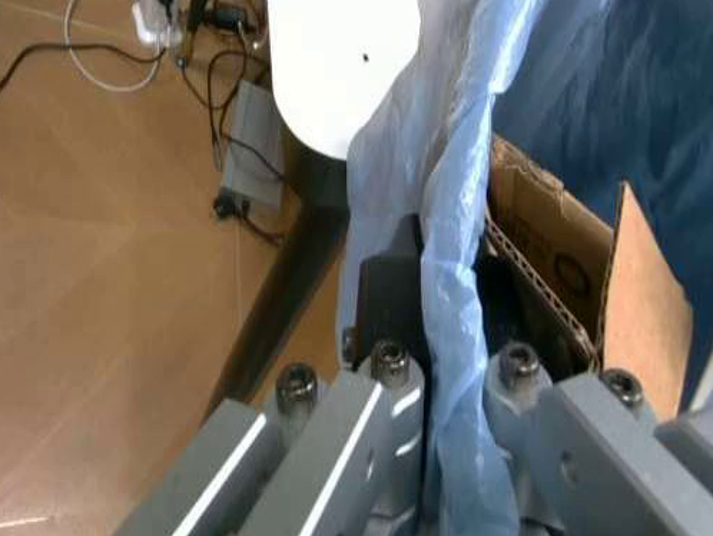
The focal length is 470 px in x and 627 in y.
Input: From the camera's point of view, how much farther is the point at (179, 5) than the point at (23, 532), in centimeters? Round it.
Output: 35
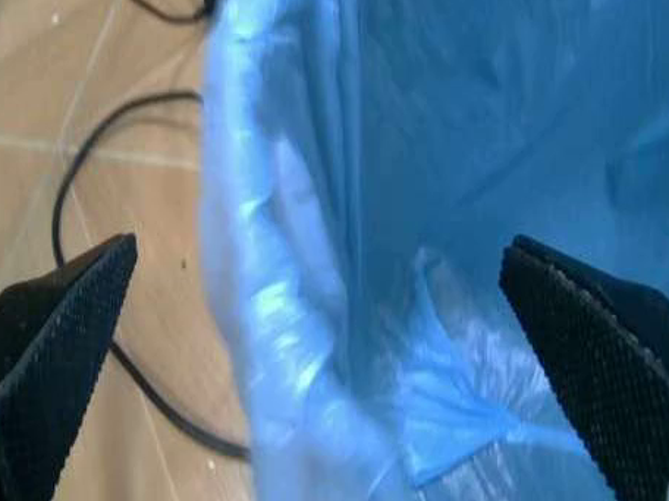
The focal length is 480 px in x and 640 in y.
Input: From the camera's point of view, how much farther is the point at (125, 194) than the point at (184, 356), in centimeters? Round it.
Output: 6
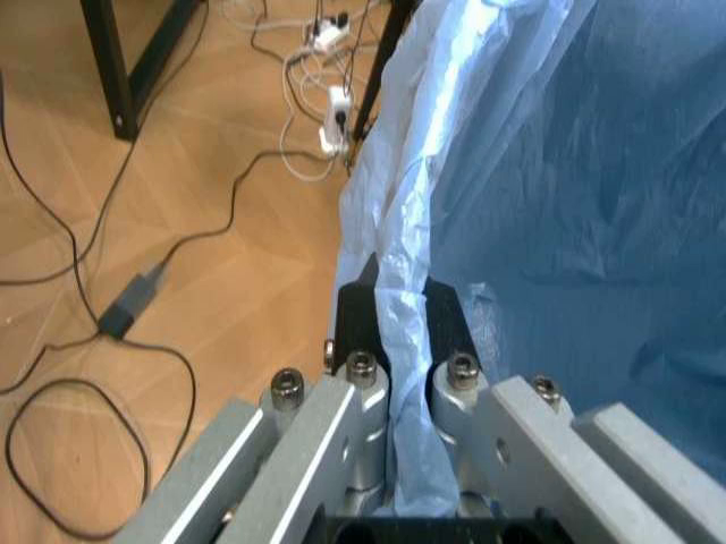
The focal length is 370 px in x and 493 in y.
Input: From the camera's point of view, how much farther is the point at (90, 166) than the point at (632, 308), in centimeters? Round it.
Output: 85
